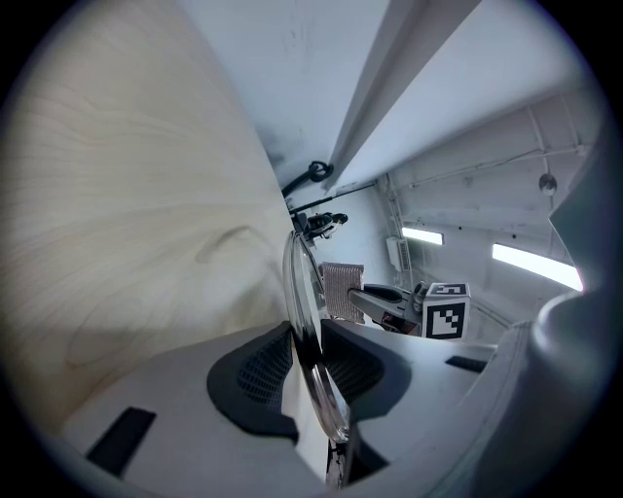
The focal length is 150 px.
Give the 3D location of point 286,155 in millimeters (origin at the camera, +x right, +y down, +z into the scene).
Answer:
(-210, -845, 1227)

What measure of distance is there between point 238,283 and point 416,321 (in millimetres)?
233

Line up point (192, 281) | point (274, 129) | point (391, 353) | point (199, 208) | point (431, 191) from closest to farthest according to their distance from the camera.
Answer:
1. point (391, 353)
2. point (192, 281)
3. point (199, 208)
4. point (274, 129)
5. point (431, 191)

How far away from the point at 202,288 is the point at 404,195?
13.519 ft

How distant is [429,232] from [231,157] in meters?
3.166

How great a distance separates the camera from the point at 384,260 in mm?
4385

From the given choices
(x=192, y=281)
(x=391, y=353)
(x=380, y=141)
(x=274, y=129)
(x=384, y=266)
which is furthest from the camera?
(x=384, y=266)

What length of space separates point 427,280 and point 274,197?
464.5cm

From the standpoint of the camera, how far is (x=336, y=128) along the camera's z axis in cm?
101.2

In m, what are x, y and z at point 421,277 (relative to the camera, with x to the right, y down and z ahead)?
(3.255, 0.912, 3.605)

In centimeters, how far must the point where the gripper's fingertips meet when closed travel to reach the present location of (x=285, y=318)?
14.5

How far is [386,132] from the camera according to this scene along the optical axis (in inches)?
37.57

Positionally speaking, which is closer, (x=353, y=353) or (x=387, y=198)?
(x=353, y=353)

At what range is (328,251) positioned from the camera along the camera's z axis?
170.58 inches

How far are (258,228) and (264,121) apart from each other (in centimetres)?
81.6

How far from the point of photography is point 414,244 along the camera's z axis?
352.3 cm

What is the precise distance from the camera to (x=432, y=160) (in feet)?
6.279

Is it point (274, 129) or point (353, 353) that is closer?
point (353, 353)

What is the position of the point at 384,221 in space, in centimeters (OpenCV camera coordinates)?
(234.4, -77.8, 423.9)

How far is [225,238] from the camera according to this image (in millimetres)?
143

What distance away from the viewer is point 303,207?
1752mm

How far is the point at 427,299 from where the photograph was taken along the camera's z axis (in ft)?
0.518

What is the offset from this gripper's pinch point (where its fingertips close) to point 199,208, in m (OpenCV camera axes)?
(-0.108, -0.088, 0.003)

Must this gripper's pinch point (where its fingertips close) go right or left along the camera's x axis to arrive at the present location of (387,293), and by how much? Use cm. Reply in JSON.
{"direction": "right", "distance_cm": 13.7}

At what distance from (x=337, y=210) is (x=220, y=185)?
4.209 metres

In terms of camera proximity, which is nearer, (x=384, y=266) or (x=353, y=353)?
(x=353, y=353)

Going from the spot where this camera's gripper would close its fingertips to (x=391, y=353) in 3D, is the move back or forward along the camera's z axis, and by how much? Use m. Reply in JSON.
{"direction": "back", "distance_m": 0.056}
